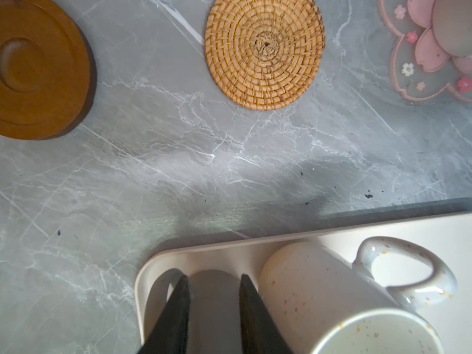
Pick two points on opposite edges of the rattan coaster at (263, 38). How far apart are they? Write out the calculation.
Physical size ≈ 10.4 cm
Edges: (206, 55), (321, 55)
Size in the image = 321 - 206 = 115 px
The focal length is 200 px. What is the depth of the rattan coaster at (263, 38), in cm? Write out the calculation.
Depth = focal length * physical size / size in the image = 200 * 10.4 / 115 = 18.1 cm
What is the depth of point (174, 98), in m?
0.180
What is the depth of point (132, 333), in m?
0.202
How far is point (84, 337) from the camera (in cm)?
19.9
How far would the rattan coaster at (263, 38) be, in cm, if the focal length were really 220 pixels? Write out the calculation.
Depth = focal length * physical size / size in the image = 220 * 10.4 / 115 = 19.9 cm
